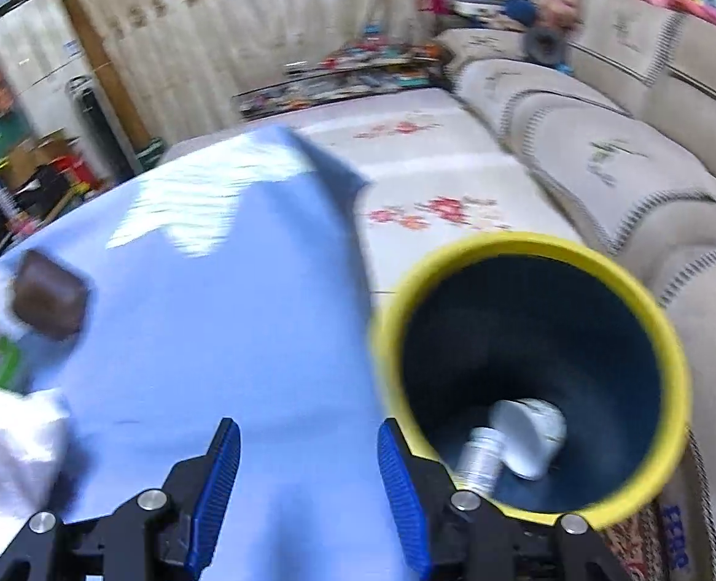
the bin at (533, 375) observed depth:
14.3 inches.
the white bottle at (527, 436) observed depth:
13.5 inches.
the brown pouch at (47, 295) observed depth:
8.3 inches.
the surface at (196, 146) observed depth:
85.1 inches.
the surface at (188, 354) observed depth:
7.9 inches.
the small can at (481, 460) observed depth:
12.6 inches.
